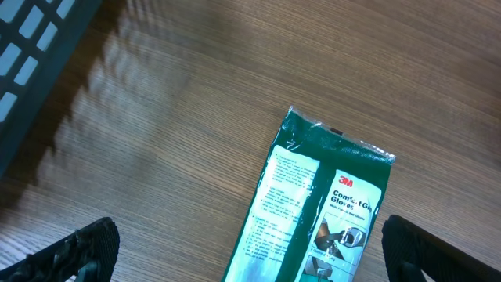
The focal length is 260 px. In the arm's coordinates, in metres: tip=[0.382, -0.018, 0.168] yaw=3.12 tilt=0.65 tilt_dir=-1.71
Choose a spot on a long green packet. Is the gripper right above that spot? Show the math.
Long green packet: at (303, 240)
Going straight down, the gripper lands at: (235, 205)
Gap right in the picture ≈ 0.071 m
Gap up in the picture ≈ -0.033 m
Picture right, in the arm's axes = (cos(yaw), sin(yaw)) = (cos(3.12), sin(3.12)) = (-1.000, 0.022)
Picture up, in the arm's axes = (-sin(yaw), cos(yaw)) = (-0.022, -1.000)
Move = gap right × picture right + gap up × picture up = 0.071 × (-1.000, 0.022) + (-0.033) × (-0.022, -1.000) = (-0.070, 0.035) m
New position = tip + move = (0.382, -0.018) + (-0.070, 0.035) = (0.312, 0.017) m
Length of the move = √((-0.070)² + 0.035²) = 0.078 m
Lined up (within 0.02 m)? 0.078 ≥ 0.02, so no
